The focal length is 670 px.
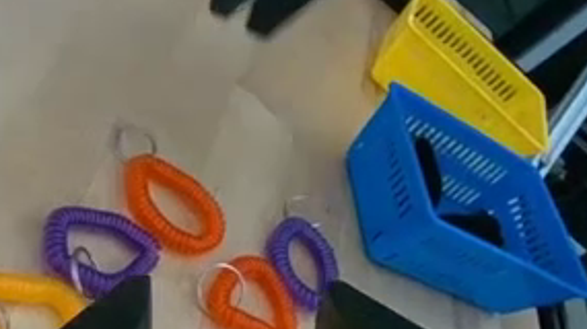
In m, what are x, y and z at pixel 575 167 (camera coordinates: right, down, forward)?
(0.287, 0.005, 0.761)

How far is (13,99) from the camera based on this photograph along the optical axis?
32.6 cm

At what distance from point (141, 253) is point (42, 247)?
47 mm

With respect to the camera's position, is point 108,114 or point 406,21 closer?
point 108,114

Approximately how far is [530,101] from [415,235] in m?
0.258

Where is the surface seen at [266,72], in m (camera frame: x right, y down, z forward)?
(-0.023, -0.071, 0.530)

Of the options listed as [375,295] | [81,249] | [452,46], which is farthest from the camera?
[452,46]

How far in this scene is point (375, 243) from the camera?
0.435 m

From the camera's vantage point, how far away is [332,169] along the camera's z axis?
19.62 inches

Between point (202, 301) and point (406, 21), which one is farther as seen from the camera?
point (406, 21)

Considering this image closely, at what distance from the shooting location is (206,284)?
1.115 ft

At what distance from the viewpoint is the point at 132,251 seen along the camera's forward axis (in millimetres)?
311

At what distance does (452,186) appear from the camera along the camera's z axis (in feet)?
1.681

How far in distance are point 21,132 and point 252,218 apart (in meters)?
0.148

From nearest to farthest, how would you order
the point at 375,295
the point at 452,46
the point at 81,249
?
the point at 81,249 → the point at 375,295 → the point at 452,46

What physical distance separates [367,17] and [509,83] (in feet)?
0.486

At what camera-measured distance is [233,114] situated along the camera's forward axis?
0.467 metres

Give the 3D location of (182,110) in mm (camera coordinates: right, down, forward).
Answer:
(-72, -35, 428)

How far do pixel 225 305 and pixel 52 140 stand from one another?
0.121 m

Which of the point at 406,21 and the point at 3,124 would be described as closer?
the point at 3,124

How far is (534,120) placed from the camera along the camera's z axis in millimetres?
590

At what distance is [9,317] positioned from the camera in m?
0.245

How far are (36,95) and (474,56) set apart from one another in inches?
16.15
